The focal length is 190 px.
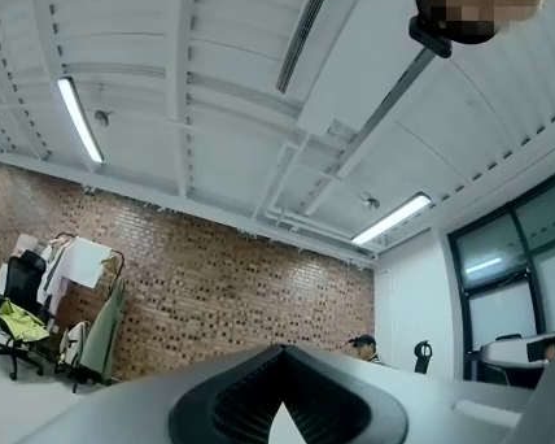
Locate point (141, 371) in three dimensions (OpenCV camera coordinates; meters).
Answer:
(-1.570, 1.634, 1.546)

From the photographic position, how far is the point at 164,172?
2.669m

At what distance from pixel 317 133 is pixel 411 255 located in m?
2.322

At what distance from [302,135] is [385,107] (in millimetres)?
824

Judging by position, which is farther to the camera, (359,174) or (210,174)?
(210,174)

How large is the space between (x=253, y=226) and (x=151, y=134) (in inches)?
72.20

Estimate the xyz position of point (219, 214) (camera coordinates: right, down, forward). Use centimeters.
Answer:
(-84.6, -11.7, 283.3)

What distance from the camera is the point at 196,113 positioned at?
189.7 centimetres

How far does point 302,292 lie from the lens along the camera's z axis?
2.652m

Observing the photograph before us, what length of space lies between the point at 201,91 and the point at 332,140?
136.4cm

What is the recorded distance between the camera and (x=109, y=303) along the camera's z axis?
149.8 cm

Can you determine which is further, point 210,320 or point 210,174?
point 210,174

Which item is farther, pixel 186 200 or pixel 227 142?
pixel 186 200

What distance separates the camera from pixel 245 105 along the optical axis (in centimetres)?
177.5

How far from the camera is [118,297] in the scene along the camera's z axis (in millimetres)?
1609

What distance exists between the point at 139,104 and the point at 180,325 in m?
2.568

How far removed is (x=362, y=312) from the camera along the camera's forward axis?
2786 mm

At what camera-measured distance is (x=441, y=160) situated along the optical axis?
5.744ft

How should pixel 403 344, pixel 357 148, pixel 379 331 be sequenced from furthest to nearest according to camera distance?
pixel 379 331
pixel 403 344
pixel 357 148

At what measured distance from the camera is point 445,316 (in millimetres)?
1715

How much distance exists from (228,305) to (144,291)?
42.29 inches

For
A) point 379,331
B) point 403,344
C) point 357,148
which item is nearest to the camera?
point 357,148

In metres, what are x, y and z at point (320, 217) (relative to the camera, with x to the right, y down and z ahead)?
(0.667, -0.078, 2.984)
